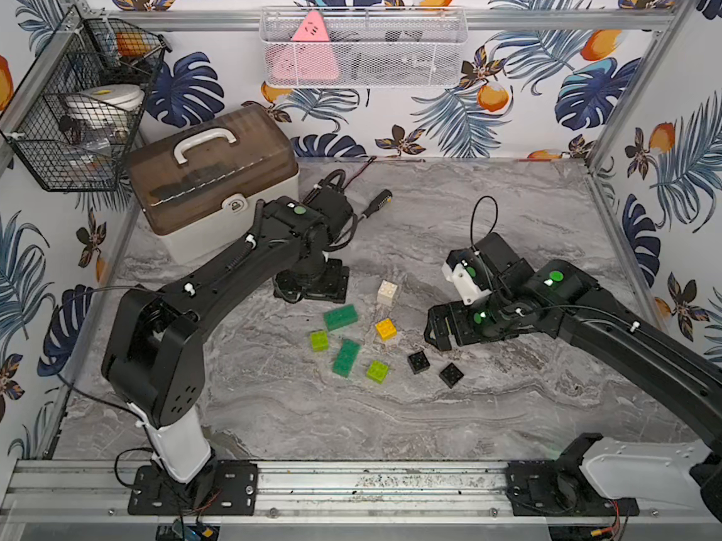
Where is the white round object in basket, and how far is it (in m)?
(100, 104), 0.807 m
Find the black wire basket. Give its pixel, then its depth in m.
(74, 113), 0.820 m
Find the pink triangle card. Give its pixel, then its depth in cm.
(309, 58), 88.8 cm
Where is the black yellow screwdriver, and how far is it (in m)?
(386, 196), 1.130 m
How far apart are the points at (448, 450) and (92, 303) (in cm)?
78.7
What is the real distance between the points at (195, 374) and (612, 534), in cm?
69.7
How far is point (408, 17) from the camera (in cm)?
93.4
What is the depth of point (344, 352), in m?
0.893
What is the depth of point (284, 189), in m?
1.006
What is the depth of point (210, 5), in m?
0.933
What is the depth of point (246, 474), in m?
0.768
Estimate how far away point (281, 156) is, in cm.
98.1
